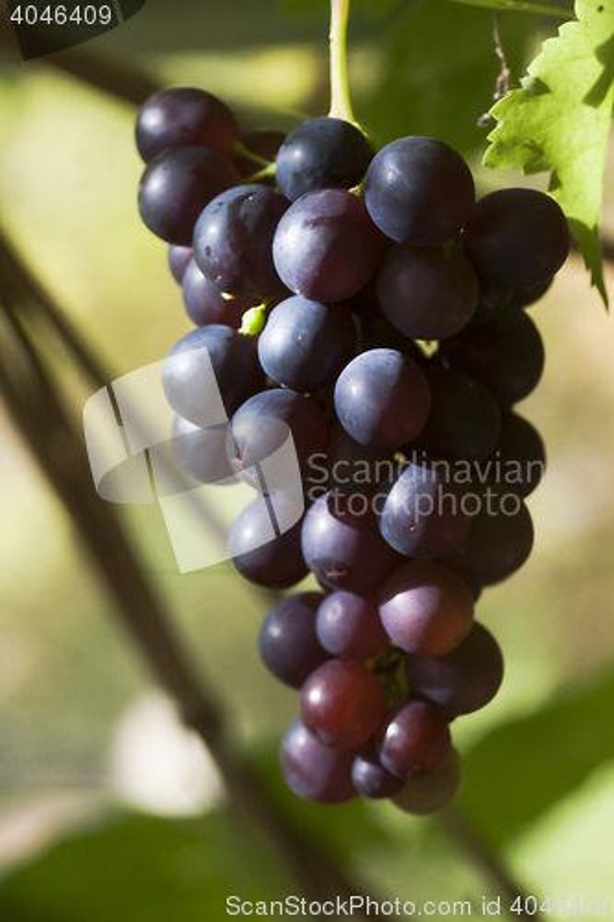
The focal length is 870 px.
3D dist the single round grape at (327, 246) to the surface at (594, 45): 6.3cm
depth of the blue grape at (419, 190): 13.8cm
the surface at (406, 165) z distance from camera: 13.9cm
